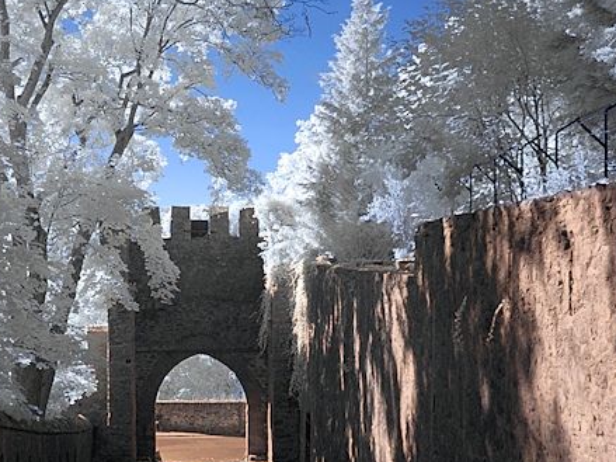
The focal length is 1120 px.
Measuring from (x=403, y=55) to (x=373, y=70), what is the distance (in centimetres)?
1321

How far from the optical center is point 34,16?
22.8 m

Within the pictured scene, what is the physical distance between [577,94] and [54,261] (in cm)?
917

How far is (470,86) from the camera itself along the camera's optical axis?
1835 cm

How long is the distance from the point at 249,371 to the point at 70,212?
1018cm

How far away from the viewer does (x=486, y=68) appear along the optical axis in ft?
59.8

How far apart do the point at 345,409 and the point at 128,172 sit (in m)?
7.87

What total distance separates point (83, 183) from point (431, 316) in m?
11.3

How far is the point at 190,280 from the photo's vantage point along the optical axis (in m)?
29.0

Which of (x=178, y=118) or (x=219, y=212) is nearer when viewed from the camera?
(x=178, y=118)

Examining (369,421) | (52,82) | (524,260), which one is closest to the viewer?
(524,260)

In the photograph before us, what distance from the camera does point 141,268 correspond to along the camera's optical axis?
94.4ft

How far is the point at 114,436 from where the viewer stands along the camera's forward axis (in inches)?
1067

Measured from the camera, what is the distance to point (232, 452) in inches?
1363

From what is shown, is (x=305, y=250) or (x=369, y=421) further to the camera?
(x=305, y=250)

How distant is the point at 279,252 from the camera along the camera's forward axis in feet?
112

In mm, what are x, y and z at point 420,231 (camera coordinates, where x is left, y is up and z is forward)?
(-1034, 0, 10635)

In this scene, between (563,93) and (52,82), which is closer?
(563,93)

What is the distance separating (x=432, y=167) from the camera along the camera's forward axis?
20657 mm

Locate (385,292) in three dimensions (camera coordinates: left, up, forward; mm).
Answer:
(-852, -692, 12747)

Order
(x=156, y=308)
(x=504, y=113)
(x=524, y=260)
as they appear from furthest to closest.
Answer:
(x=156, y=308) > (x=504, y=113) > (x=524, y=260)

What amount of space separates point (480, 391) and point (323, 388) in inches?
443

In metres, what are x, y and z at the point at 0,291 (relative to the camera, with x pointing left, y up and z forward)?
(3.84, -0.76, 13.73)
